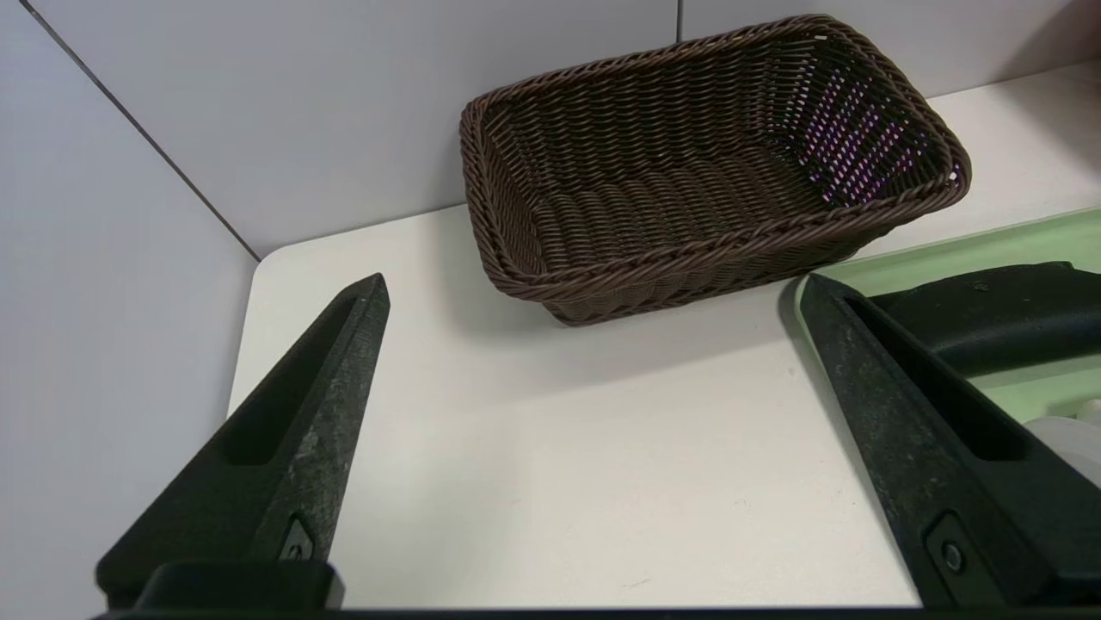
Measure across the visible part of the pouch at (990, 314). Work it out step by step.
Real span ≈ 6.6 cm
Edges: (982, 270), (1001, 370)
Span in pixels = √((1001 − 982)² + (370 − 270)²) = 102 px
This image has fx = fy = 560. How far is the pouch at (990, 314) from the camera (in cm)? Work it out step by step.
Distance from the camera = focal length × real span / span in pixels = 560 × 6.6 / 102 = 36.2 cm
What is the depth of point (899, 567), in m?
0.299
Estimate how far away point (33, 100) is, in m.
0.322
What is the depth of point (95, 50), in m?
0.358
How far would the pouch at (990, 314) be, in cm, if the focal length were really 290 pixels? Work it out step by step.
Distance from the camera = focal length × real span / span in pixels = 290 × 6.6 / 102 = 18.8 cm
